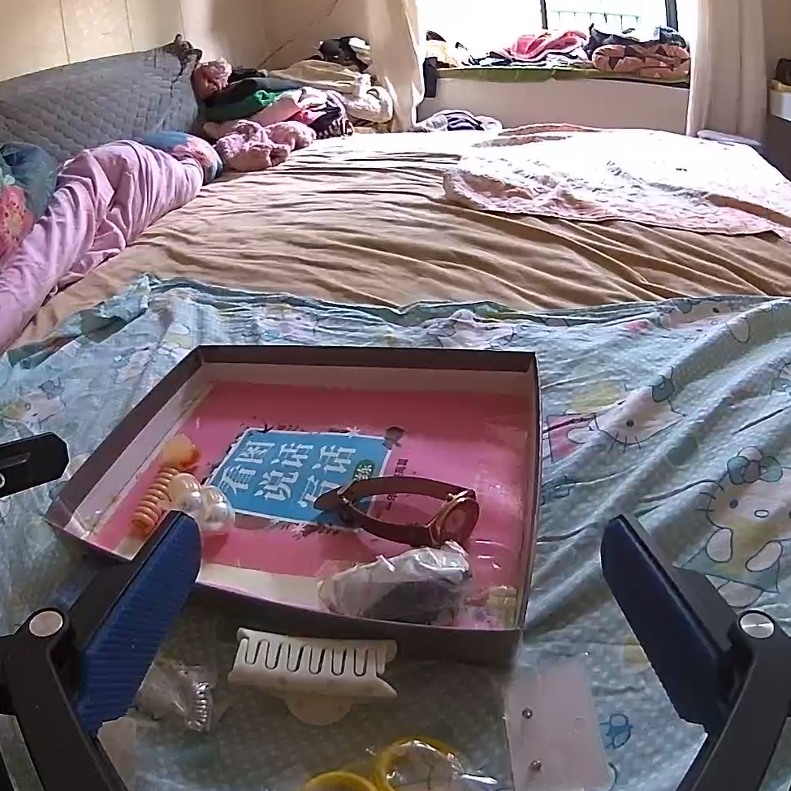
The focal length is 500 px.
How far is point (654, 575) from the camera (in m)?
0.082
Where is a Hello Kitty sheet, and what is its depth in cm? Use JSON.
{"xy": [768, 442], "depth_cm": 27.0}
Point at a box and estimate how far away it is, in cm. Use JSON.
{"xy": [285, 423], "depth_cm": 38.4}
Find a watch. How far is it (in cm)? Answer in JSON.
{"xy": [456, 519], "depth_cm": 26.6}
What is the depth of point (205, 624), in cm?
24.2
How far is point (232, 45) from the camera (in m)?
2.191
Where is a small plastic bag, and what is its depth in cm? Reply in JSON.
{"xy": [177, 691], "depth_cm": 19.2}
